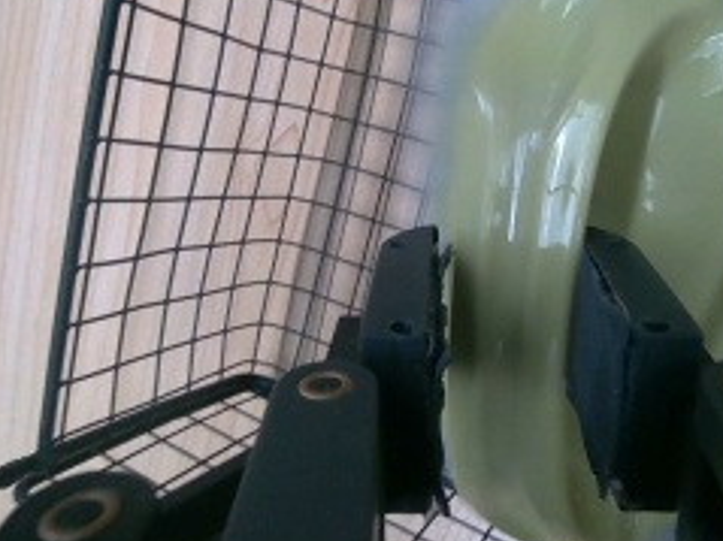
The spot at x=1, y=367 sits 289 mm from the camera.
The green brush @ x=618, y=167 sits 104 mm from the camera.
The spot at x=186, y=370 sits 236 mm from the camera.
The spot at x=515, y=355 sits 94 mm from the camera.
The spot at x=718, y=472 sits 63 mm from the camera.
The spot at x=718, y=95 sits 104 mm from the camera.
